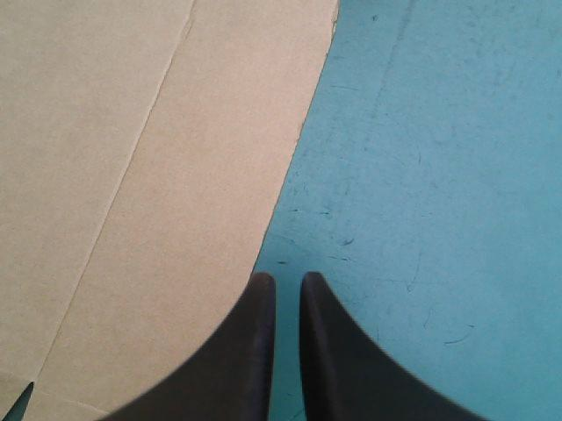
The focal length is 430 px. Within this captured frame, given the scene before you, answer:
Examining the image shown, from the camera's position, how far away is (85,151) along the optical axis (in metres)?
0.279

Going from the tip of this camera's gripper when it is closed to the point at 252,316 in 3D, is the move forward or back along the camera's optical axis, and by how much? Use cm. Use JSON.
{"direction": "back", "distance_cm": 2.9}

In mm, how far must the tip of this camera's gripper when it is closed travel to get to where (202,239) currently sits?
157

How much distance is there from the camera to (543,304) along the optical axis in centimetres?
26.9

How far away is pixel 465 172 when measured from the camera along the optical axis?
283 mm

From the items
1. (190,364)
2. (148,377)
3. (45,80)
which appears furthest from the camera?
(45,80)

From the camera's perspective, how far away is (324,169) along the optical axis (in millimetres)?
282

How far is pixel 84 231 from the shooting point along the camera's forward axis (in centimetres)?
27.1

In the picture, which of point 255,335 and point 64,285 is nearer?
point 255,335

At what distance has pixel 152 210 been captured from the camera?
274 mm

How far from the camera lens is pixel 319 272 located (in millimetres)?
270

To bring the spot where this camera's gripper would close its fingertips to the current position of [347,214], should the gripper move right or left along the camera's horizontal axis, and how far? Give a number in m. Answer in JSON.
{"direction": "right", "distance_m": 0.042}

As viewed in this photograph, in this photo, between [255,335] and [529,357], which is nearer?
[255,335]

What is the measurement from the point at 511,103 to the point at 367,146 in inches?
3.97

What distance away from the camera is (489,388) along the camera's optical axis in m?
0.260

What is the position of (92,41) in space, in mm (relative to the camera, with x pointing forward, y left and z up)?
(293, 125, 100)

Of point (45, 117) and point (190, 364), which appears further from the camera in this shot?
point (45, 117)

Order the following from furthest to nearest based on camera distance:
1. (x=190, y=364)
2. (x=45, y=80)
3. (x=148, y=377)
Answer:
(x=45, y=80) → (x=148, y=377) → (x=190, y=364)

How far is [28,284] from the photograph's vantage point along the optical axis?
0.867 feet

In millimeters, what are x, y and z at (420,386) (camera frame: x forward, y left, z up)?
(69, -22, -31)

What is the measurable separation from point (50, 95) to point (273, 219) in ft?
0.546

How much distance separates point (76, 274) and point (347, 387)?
0.787 feet

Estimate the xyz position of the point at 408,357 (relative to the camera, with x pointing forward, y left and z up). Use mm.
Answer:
(262, -77, -101)

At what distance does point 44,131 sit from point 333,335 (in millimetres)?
262

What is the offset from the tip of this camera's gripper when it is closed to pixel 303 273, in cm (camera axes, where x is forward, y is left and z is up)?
(14.8, -1.3, -2.0)

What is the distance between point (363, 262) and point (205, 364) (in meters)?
0.207

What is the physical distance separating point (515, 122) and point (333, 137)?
0.120 m
